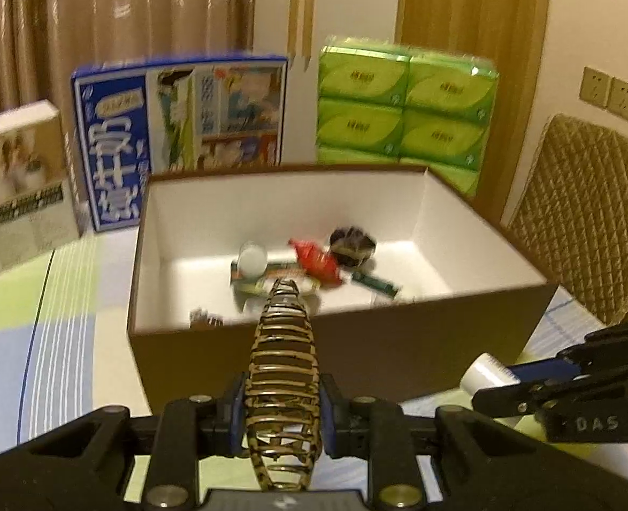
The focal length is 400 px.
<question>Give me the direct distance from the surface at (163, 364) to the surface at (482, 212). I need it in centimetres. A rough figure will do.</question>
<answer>I'd say 34 centimetres.</answer>
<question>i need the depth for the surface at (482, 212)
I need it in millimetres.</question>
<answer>401 millimetres.</answer>
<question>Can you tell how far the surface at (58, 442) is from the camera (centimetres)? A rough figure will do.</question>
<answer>Approximately 7 centimetres.</answer>
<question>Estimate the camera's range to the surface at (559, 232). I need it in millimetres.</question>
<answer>The surface at (559, 232) sits about 860 millimetres away.</answer>
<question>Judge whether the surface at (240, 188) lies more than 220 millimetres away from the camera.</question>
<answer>Yes.</answer>
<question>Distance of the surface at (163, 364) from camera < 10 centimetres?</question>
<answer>No.</answer>
